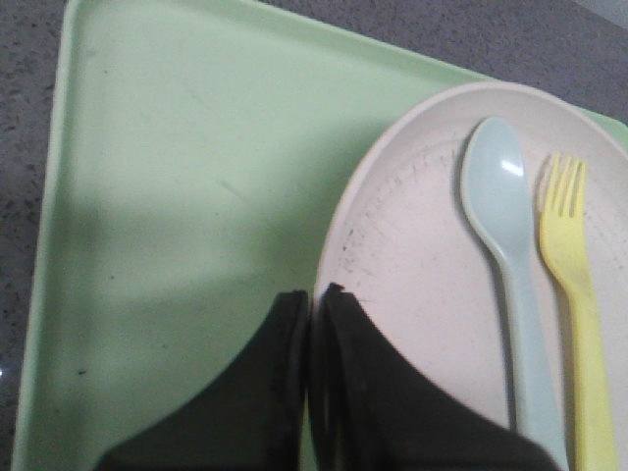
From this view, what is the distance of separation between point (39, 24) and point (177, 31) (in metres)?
0.049

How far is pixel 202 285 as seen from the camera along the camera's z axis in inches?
6.48

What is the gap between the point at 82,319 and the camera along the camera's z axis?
0.143 metres

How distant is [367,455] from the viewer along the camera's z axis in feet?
0.210

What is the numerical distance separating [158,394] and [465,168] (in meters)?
0.134

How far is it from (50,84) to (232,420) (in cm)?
14.5

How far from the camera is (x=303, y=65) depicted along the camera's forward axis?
0.225m

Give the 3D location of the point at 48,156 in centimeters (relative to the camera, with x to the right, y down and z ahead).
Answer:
(-8.2, -1.8, 14.9)

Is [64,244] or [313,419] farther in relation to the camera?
[64,244]

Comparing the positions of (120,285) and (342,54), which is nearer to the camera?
(120,285)

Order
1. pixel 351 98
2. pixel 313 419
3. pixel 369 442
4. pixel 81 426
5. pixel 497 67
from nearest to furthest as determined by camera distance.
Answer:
pixel 369 442
pixel 313 419
pixel 81 426
pixel 351 98
pixel 497 67

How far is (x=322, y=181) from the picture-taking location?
0.676 ft

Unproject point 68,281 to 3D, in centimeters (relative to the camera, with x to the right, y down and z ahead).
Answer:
(-7.3, 2.0, 14.4)

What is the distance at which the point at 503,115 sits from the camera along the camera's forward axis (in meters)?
0.193

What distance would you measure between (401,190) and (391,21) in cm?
14.7

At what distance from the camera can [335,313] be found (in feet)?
0.358

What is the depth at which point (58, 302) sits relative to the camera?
13.9 cm

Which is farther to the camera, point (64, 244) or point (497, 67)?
point (497, 67)

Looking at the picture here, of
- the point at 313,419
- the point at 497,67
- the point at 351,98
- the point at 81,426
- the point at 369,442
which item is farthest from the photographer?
the point at 497,67

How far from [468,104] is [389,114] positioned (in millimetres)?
67

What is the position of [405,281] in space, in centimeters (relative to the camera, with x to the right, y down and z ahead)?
(3.1, 2.3, 16.6)

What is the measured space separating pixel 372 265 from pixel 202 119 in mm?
87

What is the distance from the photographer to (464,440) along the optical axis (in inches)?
2.37
